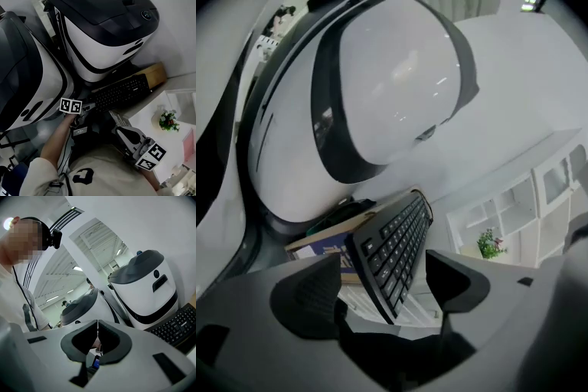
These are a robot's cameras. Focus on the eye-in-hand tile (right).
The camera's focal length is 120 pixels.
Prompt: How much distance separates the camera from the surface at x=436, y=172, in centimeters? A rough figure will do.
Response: Maybe 73 centimeters.

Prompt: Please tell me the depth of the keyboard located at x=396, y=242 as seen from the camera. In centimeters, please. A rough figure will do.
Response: Maybe 16 centimeters.

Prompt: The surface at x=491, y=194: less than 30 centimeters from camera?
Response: no

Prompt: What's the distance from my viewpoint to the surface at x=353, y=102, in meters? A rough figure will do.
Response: The depth is 0.17 meters.

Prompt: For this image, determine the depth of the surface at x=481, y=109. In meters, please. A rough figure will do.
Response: I'd estimate 0.51 meters.

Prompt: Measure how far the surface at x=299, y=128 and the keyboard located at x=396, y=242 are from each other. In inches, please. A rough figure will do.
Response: Just about 11 inches.

